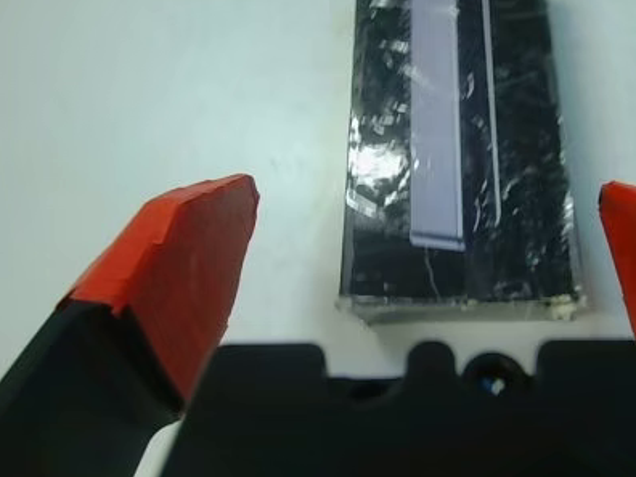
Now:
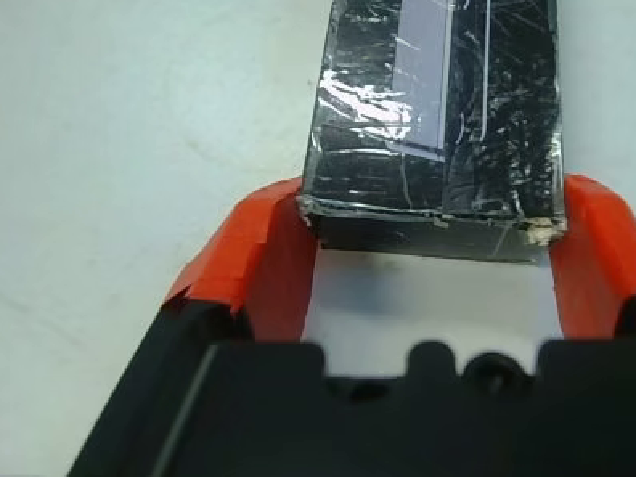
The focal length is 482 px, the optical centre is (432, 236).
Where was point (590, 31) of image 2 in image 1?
hidden
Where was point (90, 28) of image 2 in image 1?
[94, 172]
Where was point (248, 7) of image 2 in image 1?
[208, 108]
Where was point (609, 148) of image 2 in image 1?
hidden
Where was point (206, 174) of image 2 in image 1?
hidden
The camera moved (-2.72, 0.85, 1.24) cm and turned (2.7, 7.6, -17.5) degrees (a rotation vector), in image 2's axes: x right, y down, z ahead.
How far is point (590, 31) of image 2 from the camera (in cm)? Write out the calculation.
Same point in image 1: hidden, so can't triangulate
Estimated depth ≈ 16.0 cm
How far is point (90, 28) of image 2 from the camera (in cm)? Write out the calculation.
Same point in image 1: (94, 172)
Lens distortion: small
With the camera's turn undone = (94, 172) rotated by (-2.7, -7.6, 17.5) degrees = (30, 71)
Shift in x = 30 − 90 = -60 px
Pixels from centre = 30 − 432 = -402 px
Depth = (focal length × move right − pixels from centre × move ahead) ÷ shift = (482 × (-2.72) − (-402) × 1.24) ÷ (-60) = (-1311.04 − (-498.48)) ÷ (-60) = -812.56 ÷ (-60) = 13.5 cm
